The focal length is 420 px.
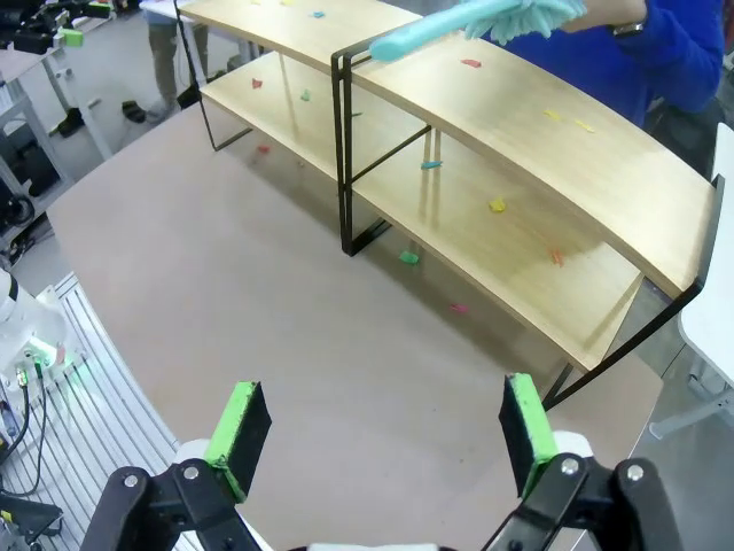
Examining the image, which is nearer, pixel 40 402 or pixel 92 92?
pixel 40 402

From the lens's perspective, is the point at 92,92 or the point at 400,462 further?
the point at 92,92

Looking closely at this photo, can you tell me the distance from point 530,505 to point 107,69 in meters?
3.52

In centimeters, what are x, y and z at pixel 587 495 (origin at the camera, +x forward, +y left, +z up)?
(7.9, -5.2, -5.0)

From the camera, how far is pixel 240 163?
31.69 inches

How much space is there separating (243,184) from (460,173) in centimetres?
43.1

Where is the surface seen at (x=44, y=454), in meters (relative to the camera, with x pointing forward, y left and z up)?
(0.601, 0.654, -0.345)

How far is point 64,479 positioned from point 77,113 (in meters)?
2.62

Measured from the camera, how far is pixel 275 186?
2.527ft

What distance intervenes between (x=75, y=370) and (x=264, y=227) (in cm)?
51.4

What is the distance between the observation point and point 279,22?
1.549ft

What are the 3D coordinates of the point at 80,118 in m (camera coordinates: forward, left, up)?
(2.185, 1.953, 1.125)

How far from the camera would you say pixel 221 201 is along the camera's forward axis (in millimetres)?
751

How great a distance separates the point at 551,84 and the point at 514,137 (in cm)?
13.0

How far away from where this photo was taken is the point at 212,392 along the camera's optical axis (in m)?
0.56

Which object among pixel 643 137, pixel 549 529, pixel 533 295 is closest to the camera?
pixel 549 529

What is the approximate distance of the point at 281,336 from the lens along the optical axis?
0.61 metres

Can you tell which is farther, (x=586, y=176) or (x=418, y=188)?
(x=418, y=188)

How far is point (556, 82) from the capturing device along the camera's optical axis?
405mm

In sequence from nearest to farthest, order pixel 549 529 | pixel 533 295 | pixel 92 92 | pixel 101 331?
pixel 549 529
pixel 533 295
pixel 101 331
pixel 92 92

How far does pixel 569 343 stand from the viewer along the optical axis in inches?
16.83

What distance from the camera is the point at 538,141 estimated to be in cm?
34.5

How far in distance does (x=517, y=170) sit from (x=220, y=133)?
740 mm
